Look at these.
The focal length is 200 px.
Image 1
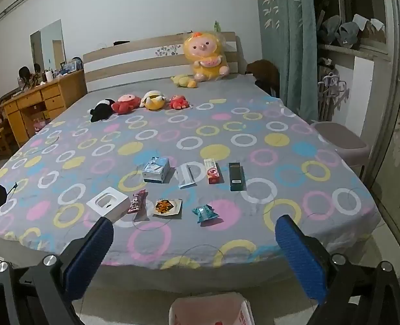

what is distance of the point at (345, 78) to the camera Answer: roughly 0.982 m
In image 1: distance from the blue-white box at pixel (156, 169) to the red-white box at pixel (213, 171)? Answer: roughly 0.172 m
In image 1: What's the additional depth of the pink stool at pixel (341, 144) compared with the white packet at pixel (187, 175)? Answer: roughly 0.123 m
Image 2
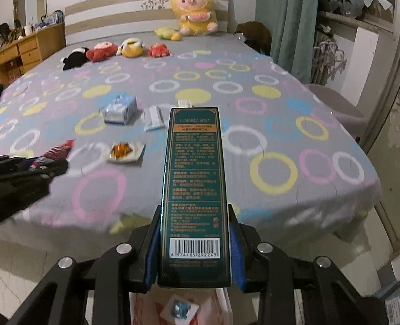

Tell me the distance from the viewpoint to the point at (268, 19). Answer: roughly 1.375 m
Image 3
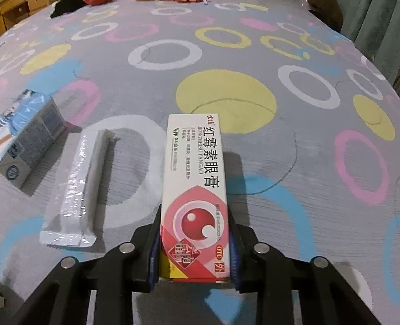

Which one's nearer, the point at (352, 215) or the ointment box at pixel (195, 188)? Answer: the ointment box at pixel (195, 188)
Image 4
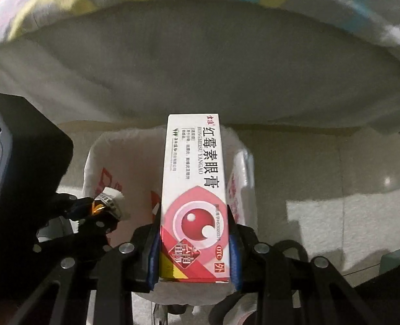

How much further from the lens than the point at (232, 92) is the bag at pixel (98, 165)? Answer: roughly 0.054 m
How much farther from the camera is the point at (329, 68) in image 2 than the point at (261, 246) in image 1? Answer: 0.646 m
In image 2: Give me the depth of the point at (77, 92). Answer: roughly 0.629 m
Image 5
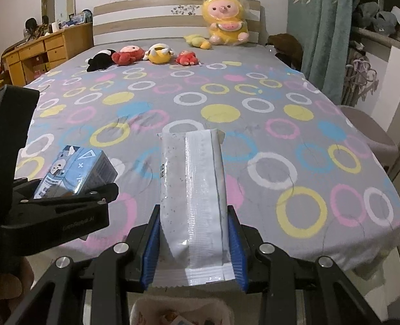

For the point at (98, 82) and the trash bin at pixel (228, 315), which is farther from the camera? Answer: the point at (98, 82)
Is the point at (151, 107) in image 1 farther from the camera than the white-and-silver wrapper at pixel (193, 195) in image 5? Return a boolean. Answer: true
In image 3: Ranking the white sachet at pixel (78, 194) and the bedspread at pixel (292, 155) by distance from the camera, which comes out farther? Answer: the bedspread
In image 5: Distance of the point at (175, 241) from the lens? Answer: roughly 0.096 m
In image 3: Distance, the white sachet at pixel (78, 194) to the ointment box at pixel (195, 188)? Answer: roughly 0.085 m
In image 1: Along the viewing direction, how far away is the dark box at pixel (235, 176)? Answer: roughly 0.581 m
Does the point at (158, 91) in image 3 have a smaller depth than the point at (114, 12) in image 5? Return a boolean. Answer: true
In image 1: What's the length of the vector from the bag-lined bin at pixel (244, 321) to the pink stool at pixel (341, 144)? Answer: roughly 0.802 m
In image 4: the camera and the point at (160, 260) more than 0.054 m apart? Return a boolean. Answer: true
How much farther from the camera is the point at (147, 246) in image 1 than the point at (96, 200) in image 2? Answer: 0.111 m
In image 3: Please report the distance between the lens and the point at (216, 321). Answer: roughly 0.094 m
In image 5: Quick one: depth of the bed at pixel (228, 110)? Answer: roughly 0.563 m
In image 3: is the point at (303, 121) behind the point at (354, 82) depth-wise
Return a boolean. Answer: false
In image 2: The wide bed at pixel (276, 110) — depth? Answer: roughly 0.547 m
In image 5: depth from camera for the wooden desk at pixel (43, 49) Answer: roughly 1.344 m
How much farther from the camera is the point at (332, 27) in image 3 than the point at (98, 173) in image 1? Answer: 0.169 m
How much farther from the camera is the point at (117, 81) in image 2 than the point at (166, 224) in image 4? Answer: 0.599 m
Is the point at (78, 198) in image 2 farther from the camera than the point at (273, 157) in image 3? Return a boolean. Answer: true
